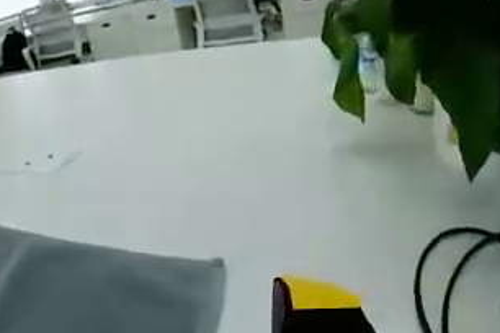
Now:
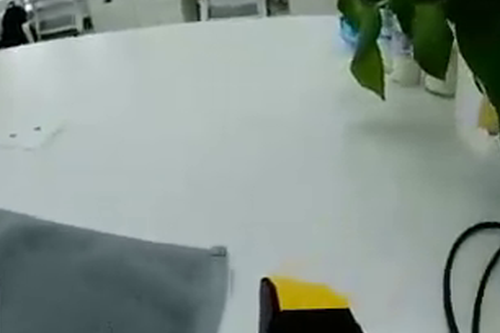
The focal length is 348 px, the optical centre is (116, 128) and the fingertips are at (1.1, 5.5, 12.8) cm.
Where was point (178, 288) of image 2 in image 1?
[181, 296]
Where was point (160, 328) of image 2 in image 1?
out of view
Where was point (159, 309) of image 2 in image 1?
[165, 315]
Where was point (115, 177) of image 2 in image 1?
[123, 200]
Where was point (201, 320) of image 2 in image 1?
[202, 325]
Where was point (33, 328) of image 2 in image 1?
out of view
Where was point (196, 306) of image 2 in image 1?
[197, 312]
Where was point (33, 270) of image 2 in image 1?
[54, 284]
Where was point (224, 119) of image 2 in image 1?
[220, 145]
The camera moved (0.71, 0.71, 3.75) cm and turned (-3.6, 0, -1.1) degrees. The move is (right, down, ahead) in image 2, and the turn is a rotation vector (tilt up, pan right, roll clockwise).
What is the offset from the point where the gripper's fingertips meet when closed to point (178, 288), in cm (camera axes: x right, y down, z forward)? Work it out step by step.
Match in image 1: (181, 296)
Lens distortion: too large to triangulate
Depth by eye ≈ 19.0 cm
Right of the camera ≈ 3.7 cm
Down from the camera ≈ 9.6 cm
Offset = (right, down, depth) - fingertips = (3.7, 9.6, 19.0) - (1.1, 5.5, 12.8) = (2.6, 4.1, 6.2) cm
Between the fingers? no
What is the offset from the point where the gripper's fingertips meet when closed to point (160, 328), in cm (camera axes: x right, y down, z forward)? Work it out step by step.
Match in image 1: out of view, so can't triangulate
Depth by eye ≈ 16.6 cm
Right of the camera ≈ 2.4 cm
Down from the camera ≈ 11.0 cm
Offset = (right, down, depth) - fingertips = (2.4, 11.0, 16.6) - (1.1, 5.5, 12.8) = (1.3, 5.5, 3.8) cm
Between the fingers? no
